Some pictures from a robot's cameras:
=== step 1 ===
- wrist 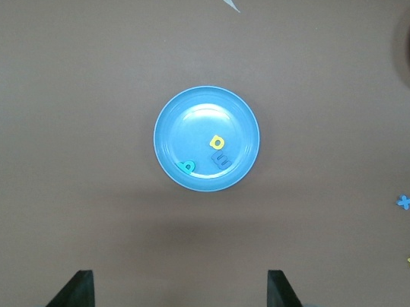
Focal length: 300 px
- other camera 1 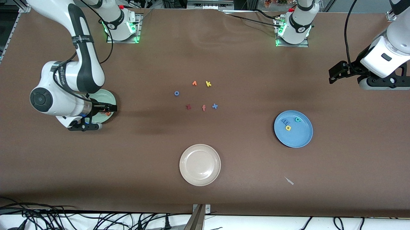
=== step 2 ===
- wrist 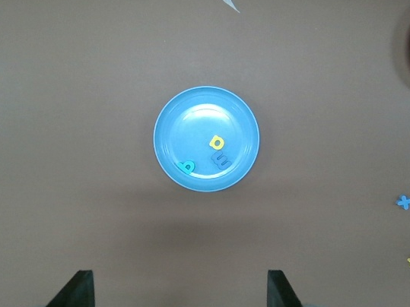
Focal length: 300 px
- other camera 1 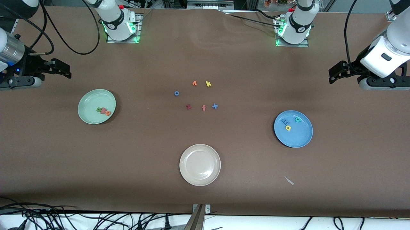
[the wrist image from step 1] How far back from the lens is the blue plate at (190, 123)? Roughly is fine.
57 cm, roughly.
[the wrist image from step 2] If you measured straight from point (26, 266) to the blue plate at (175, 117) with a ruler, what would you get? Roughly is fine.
Somewhere around 44 cm.
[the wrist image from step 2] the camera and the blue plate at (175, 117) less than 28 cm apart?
Nope.
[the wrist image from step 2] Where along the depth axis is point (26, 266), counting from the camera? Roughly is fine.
60 cm.
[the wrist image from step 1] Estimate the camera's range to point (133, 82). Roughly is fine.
56 cm from the camera.
